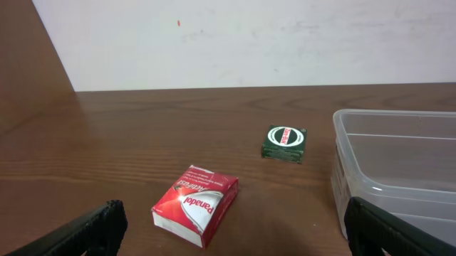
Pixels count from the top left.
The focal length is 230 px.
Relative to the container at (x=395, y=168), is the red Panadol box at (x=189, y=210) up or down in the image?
down
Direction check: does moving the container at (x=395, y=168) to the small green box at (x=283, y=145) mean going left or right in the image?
left
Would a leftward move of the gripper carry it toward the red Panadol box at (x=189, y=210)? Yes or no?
yes
